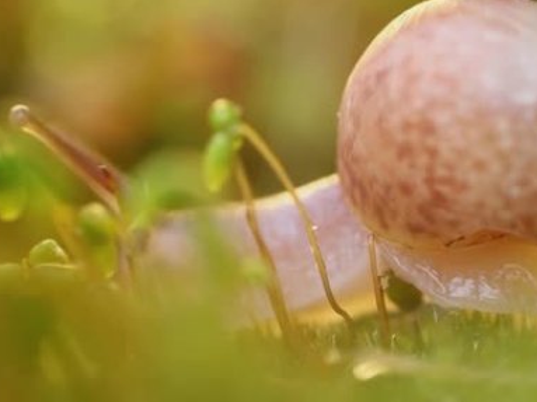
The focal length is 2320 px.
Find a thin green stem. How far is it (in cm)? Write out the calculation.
Location: (303, 215)
Endpoints: (244, 123), (351, 325)
Apparent span = √((351 - 244)² + (325 - 123)²) = 229 px
Actual span ≈ 1.1 cm
Depth = focal length × actual span / apparent span = 2320 × 1.1 / 229 = 11.1 cm
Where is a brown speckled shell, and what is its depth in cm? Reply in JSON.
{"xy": [529, 137], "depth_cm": 11.0}
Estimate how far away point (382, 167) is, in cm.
11.4
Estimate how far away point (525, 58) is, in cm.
11.0
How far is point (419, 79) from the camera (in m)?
0.112
